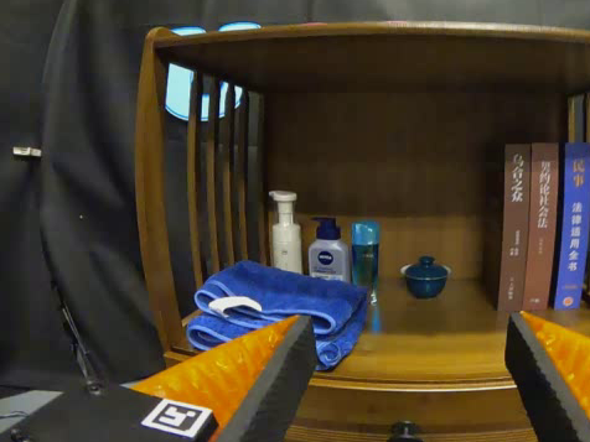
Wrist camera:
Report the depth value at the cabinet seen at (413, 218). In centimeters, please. 66 cm
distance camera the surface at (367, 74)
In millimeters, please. 491 mm
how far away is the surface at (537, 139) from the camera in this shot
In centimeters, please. 57 cm
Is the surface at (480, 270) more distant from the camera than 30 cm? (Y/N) Y
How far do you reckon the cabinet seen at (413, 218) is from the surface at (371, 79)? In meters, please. 0.28 m
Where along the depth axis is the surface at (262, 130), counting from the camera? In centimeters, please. 69 cm
